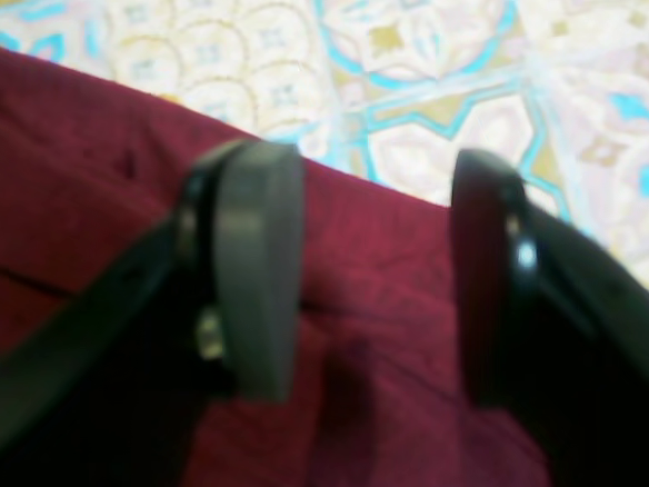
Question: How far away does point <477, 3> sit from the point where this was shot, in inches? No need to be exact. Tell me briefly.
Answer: Somewhere near 10 in.

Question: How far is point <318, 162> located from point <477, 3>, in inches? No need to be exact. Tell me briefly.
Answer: Approximately 4 in.

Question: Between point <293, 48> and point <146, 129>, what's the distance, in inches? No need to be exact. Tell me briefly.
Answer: Close to 3 in.

